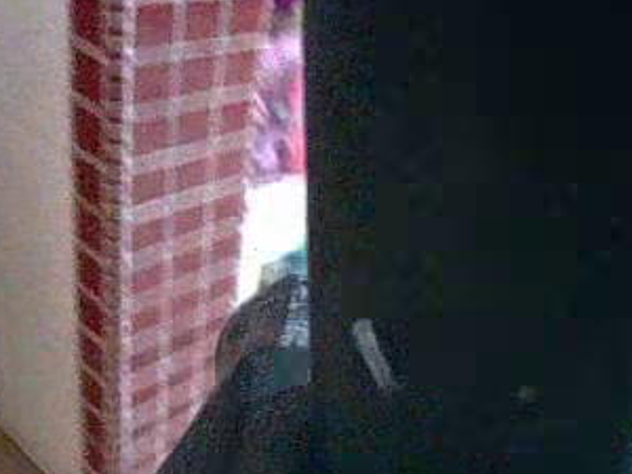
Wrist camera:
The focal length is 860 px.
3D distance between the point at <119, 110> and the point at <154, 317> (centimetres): 23.4
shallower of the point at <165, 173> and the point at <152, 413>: point at <165, 173>
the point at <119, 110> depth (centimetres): 74.4
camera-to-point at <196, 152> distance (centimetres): 82.8
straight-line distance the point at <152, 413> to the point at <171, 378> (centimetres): 4.5
